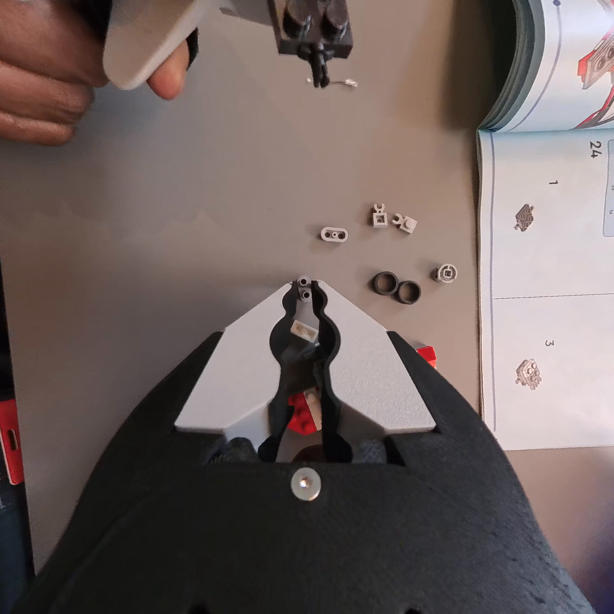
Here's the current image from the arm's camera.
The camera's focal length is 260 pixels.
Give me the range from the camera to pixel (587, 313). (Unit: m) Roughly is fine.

0.16

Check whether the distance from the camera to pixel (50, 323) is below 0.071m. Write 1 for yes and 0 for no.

0

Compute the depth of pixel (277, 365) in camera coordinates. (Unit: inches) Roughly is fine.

3

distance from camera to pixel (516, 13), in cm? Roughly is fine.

12

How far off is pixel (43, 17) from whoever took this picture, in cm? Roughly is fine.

8

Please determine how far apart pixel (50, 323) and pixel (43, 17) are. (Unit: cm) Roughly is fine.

15

